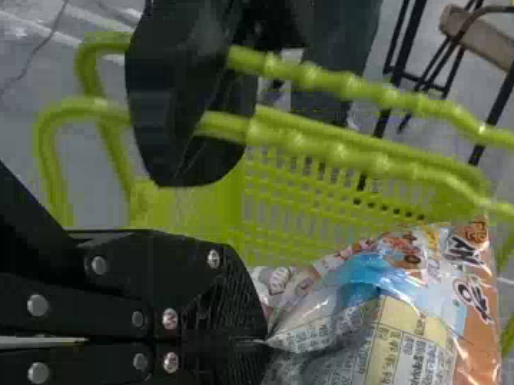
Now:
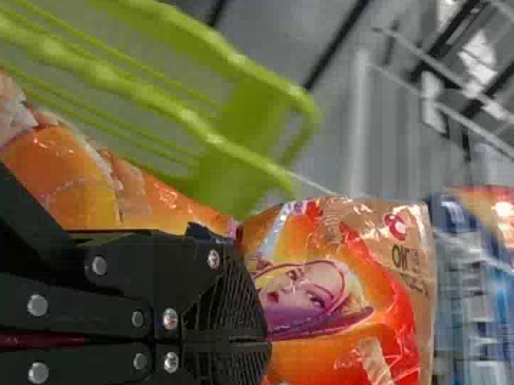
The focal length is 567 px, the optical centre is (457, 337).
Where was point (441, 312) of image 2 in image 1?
out of view
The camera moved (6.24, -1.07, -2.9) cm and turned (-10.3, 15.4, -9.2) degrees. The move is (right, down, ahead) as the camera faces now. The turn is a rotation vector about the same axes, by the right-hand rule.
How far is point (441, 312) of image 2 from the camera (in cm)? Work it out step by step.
Match in image 1: out of view, so can't triangulate
Depth by eye ≈ 51.3 cm
